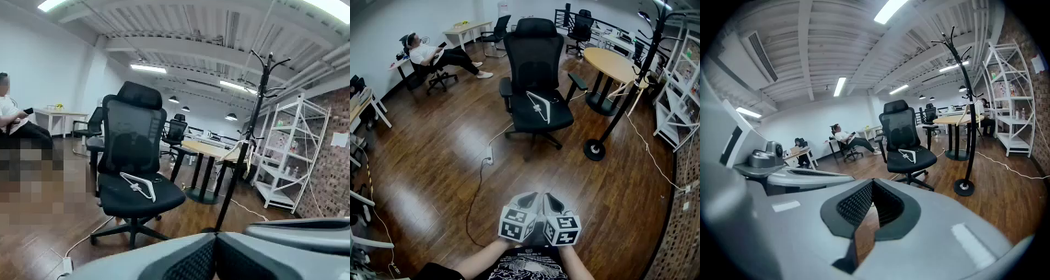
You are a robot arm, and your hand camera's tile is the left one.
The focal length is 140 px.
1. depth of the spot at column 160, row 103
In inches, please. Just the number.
46
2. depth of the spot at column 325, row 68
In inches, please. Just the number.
51
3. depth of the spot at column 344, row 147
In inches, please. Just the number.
38
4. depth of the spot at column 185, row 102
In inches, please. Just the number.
226
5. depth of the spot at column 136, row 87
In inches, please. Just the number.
43
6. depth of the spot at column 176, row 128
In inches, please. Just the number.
157
